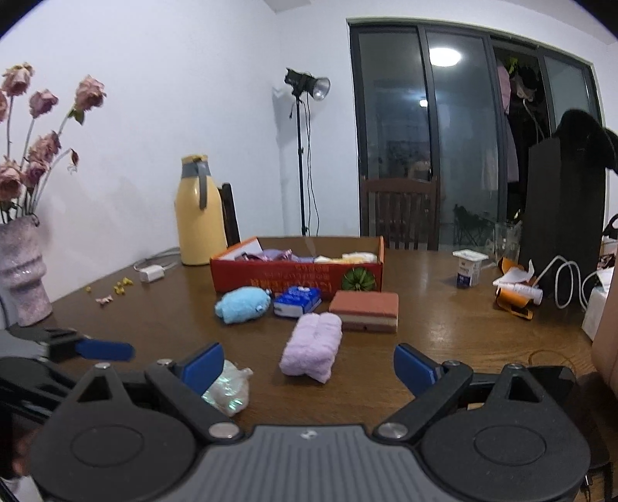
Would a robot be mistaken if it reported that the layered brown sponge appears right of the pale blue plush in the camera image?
no
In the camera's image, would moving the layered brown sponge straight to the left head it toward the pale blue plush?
yes
